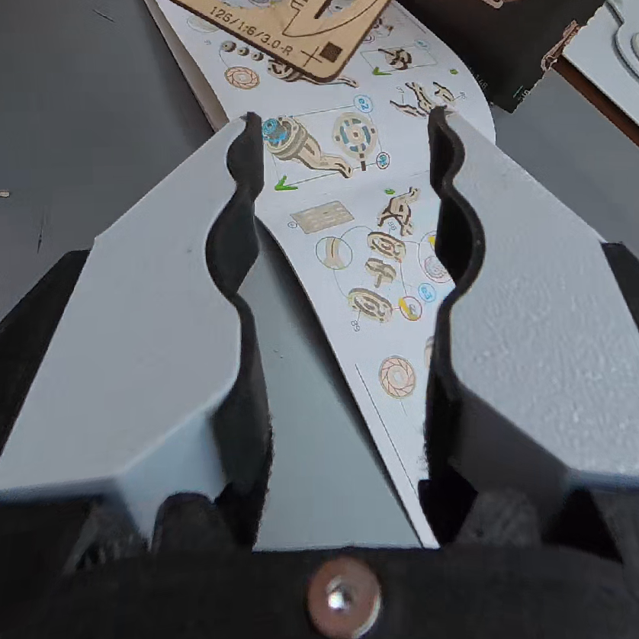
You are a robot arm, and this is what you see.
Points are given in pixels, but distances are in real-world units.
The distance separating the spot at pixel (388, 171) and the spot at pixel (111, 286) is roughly 20.0 cm.
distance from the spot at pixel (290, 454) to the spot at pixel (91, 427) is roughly 14.2 cm
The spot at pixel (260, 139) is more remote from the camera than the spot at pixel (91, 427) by 5.5 cm.
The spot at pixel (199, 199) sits 10.3 cm from the camera.
